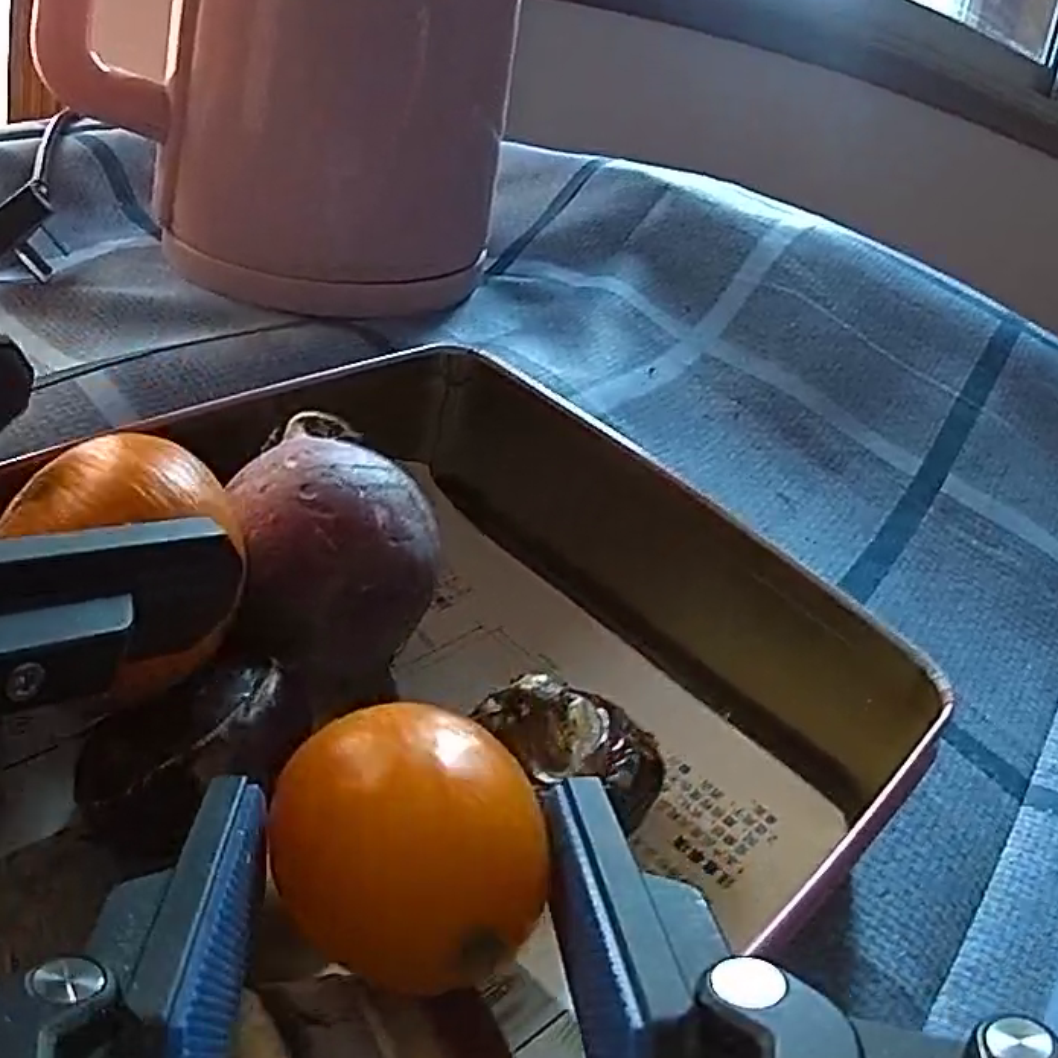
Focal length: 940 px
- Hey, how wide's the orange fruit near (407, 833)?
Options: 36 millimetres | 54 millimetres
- 36 millimetres
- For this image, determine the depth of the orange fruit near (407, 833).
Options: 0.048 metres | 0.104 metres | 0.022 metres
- 0.104 metres
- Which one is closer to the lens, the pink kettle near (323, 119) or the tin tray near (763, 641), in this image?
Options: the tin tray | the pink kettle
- the tin tray
